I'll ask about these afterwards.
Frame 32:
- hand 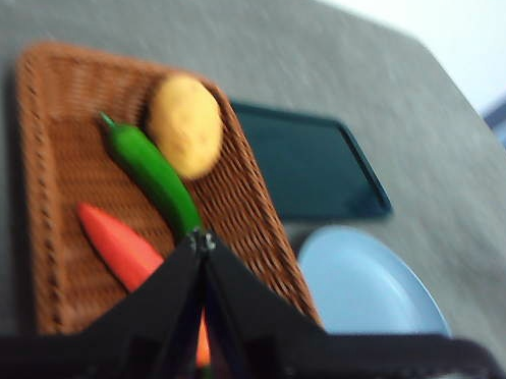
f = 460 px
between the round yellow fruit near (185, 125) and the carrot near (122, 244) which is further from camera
the round yellow fruit
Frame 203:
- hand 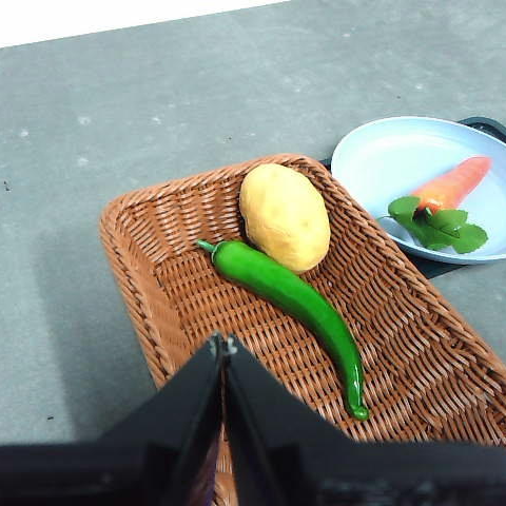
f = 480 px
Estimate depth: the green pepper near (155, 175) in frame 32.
14.6 in
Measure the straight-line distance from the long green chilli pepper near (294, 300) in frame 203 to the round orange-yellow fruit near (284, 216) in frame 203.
2.5 in
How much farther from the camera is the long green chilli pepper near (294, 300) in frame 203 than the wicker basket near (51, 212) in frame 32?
2.9 in
